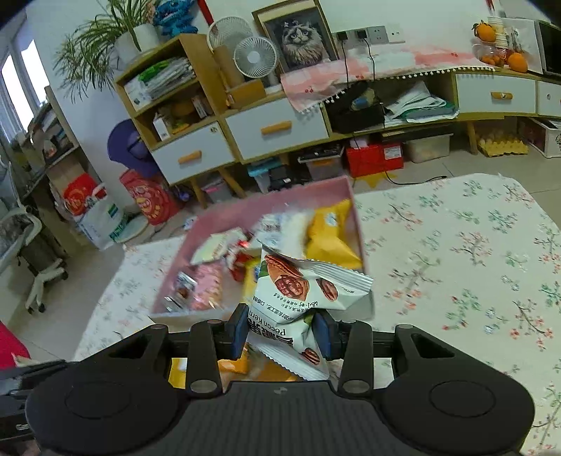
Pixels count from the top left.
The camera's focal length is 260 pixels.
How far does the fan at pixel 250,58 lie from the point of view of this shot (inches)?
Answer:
32.8
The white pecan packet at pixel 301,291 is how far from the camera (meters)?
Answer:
0.124
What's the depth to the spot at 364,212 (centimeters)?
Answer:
34.7
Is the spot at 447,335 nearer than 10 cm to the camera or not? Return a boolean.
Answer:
False
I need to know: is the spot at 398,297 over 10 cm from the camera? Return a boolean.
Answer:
True
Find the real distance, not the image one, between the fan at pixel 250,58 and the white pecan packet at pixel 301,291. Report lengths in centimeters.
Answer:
105.8
